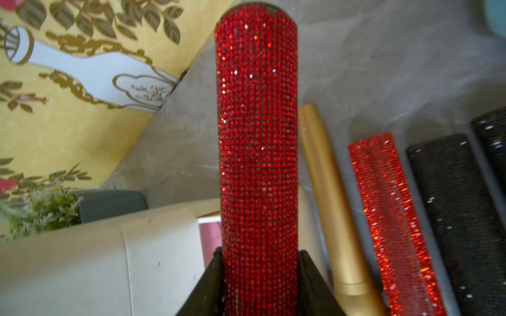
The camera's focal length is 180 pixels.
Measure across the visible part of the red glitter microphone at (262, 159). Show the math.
Real span ≈ 3.2 cm
Endpoints: (219, 159), (297, 159)
Span in the image = 297 − 219 = 78 px
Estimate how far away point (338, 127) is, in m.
0.205
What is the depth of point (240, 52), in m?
0.067
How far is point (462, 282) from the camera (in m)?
0.134
